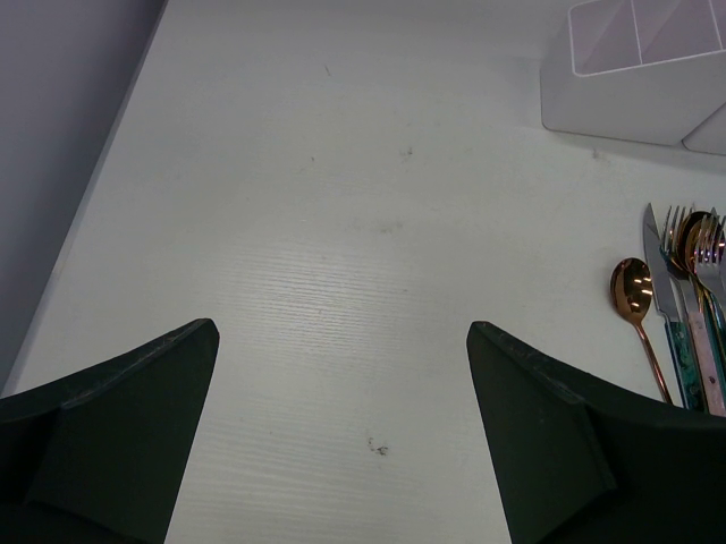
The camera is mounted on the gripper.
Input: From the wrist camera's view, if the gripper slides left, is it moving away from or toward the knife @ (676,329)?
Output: Away from.
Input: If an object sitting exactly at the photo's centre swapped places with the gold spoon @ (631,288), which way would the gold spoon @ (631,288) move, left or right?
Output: Left.
